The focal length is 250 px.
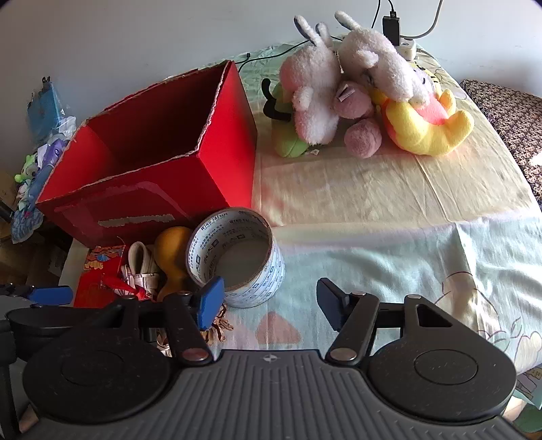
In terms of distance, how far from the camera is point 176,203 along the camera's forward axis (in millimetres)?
233

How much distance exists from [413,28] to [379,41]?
52.2 cm

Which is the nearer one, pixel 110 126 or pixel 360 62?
pixel 360 62

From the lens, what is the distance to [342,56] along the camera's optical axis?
0.247m

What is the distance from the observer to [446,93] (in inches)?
10.09

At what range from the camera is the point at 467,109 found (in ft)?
1.022

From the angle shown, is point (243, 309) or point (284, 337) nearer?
point (284, 337)

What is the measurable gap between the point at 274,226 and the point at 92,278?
0.783 feet

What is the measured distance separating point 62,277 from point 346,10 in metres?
0.896

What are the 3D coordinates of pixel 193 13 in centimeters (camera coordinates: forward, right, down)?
(49.9, -21.5, -56.7)

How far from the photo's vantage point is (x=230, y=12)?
505 mm

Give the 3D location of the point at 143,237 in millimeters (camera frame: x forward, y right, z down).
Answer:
(292, -164, 24)

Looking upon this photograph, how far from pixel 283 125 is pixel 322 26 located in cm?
14.7

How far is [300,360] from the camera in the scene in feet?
0.175

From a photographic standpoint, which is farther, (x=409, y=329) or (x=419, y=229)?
(x=419, y=229)

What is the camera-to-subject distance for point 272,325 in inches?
8.87

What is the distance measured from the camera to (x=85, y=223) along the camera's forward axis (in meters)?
0.267

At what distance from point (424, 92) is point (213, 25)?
61.4cm

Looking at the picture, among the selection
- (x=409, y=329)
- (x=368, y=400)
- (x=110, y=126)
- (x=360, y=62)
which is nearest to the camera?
(x=368, y=400)

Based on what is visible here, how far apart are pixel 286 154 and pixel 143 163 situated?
280mm

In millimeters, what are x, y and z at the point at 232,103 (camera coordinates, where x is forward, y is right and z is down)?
(269, -45, -133)

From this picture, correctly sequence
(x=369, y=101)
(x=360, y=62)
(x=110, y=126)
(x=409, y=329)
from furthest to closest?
(x=110, y=126) → (x=369, y=101) → (x=360, y=62) → (x=409, y=329)

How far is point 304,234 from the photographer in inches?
10.59
